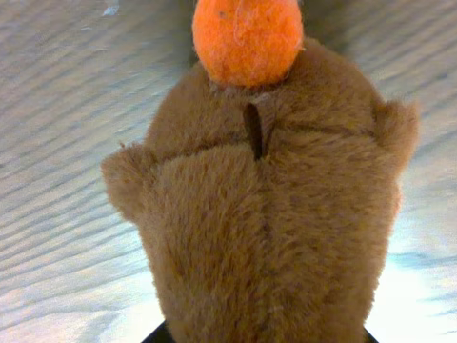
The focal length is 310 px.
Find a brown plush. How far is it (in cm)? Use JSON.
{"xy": [262, 219], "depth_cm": 5.8}
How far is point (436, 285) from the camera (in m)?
0.147
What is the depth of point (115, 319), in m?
0.164
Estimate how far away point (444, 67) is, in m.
0.103
